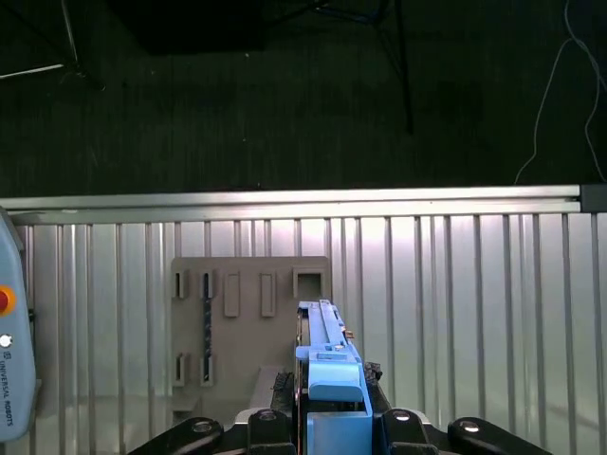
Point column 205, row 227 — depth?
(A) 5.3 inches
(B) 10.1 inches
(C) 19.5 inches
C
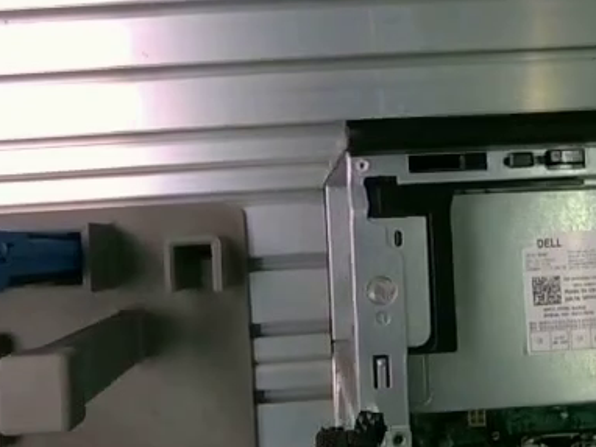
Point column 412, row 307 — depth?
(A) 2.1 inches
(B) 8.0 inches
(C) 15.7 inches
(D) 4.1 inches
B
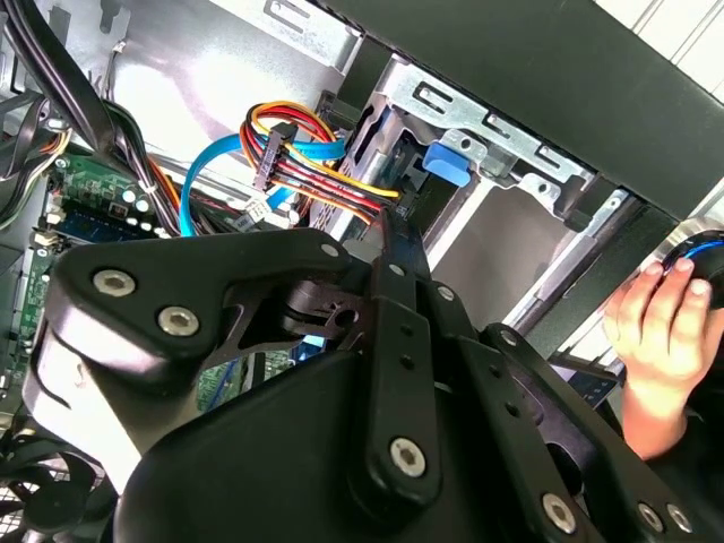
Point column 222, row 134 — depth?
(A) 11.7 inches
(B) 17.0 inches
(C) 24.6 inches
A
